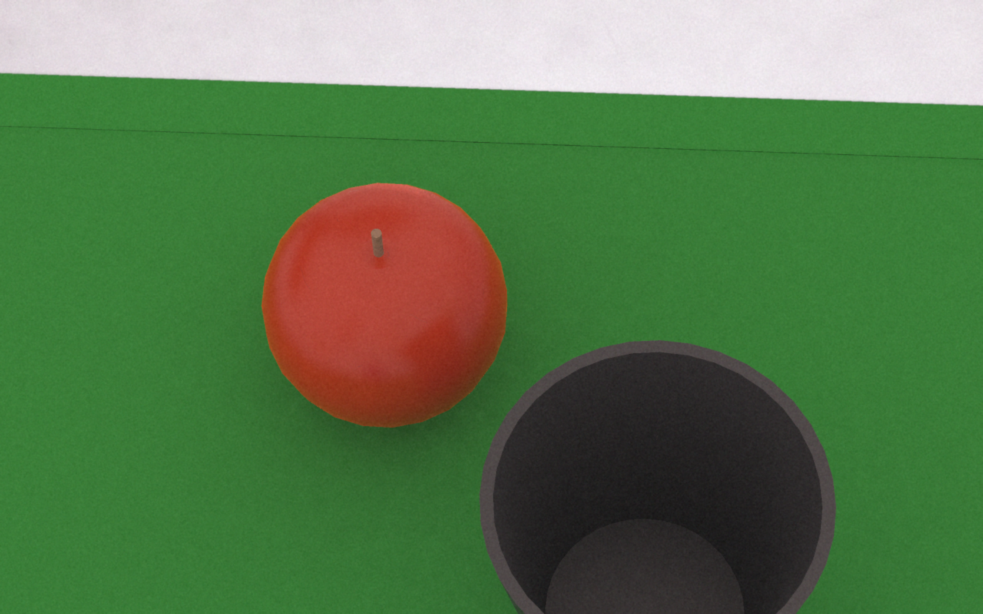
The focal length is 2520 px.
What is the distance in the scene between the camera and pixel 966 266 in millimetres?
669

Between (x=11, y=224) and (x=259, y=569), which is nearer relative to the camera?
(x=259, y=569)

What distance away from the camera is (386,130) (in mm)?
690

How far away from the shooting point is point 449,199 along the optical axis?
680 mm

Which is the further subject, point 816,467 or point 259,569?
point 259,569

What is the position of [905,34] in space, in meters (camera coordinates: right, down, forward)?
(0.345, -0.227, 2.100)

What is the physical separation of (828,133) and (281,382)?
16.4 cm

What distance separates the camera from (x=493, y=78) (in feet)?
6.850

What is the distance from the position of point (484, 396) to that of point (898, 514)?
0.110 metres

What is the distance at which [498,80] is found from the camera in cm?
208.7

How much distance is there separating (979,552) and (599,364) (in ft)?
0.408

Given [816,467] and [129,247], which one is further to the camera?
[129,247]

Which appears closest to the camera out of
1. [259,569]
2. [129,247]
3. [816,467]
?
[816,467]

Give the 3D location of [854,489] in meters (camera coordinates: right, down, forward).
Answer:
(0.092, 0.046, 0.641)

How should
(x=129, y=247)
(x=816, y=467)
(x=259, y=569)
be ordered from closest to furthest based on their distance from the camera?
(x=816, y=467), (x=259, y=569), (x=129, y=247)

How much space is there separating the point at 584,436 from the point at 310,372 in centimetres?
7.1

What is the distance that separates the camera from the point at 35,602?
63.2 centimetres

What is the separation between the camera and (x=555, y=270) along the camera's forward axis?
0.670 m

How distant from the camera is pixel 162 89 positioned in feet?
2.286

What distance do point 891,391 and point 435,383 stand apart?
0.405 ft

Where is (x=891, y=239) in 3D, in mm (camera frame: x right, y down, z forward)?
(107, -18, 673)

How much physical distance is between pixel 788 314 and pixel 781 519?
90 mm

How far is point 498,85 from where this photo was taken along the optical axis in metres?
2.085
